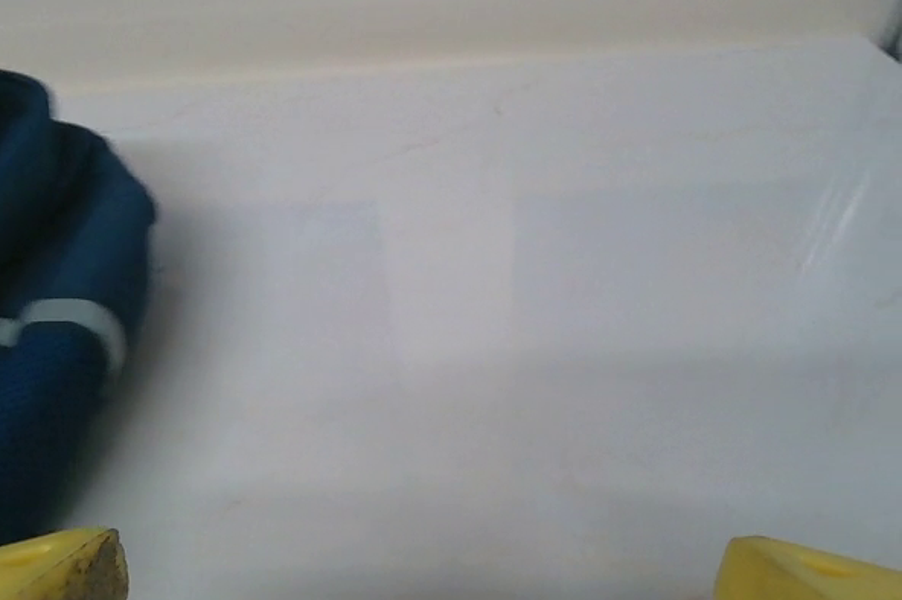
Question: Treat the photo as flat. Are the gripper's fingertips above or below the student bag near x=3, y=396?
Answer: The gripper's fingertips appear below the student bag near x=3, y=396 in the photo.

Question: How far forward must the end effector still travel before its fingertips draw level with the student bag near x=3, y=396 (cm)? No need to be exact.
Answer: 7 cm ahead.

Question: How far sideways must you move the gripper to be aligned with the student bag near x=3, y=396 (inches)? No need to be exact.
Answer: 5 in to the left, approximately.

